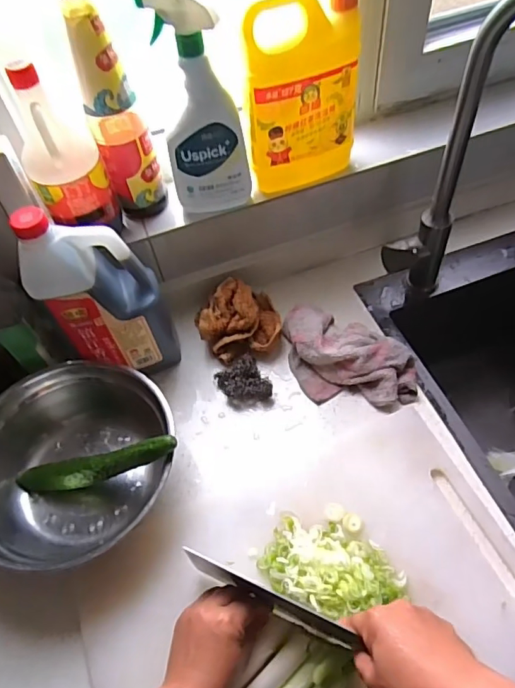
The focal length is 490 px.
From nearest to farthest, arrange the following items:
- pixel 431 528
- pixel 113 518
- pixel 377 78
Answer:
pixel 431 528, pixel 113 518, pixel 377 78

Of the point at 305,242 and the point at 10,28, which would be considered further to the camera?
the point at 305,242

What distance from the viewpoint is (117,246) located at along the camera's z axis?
1.926 feet

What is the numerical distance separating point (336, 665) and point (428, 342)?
77.3 centimetres

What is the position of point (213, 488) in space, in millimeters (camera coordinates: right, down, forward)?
(-57, 184, 612)

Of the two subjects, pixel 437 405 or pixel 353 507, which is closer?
pixel 353 507

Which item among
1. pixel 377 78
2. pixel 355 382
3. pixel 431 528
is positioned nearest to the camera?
pixel 431 528

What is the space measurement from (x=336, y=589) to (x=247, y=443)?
0.218m

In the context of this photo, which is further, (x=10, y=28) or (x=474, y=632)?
(x=10, y=28)

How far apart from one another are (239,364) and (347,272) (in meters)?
0.257

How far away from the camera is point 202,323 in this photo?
27.90 inches

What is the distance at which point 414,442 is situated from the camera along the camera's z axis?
0.618 m

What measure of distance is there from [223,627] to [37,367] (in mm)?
437

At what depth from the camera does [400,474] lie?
0.593m

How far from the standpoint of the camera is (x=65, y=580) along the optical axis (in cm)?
55.0

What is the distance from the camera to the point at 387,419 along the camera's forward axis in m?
0.643

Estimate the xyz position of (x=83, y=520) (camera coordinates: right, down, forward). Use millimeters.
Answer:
(-219, 223, 605)

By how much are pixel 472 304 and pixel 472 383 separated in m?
0.181

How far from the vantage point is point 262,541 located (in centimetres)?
55.5

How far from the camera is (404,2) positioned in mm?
695

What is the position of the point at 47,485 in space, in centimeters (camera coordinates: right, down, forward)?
(-26.8, 18.0, 61.2)

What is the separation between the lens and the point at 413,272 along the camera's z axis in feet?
2.596

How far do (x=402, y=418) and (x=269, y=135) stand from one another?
0.406 meters
